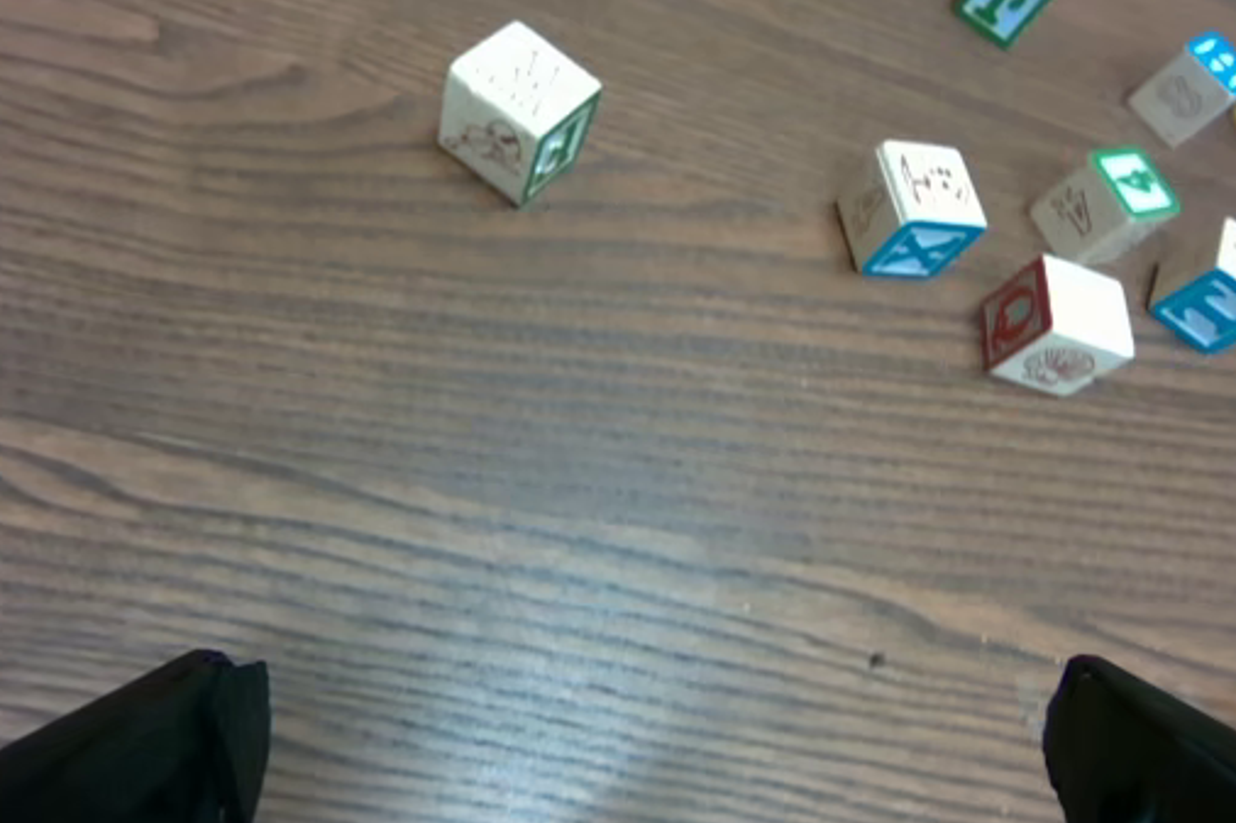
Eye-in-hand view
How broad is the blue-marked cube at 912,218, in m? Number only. 0.040
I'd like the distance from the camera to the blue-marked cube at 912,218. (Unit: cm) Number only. 23.5
